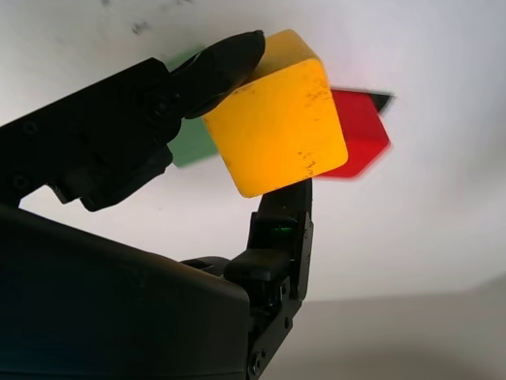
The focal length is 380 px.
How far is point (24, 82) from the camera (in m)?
0.244
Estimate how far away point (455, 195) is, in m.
0.461
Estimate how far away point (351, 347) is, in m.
0.876
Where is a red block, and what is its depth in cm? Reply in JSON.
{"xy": [366, 139], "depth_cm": 25.8}
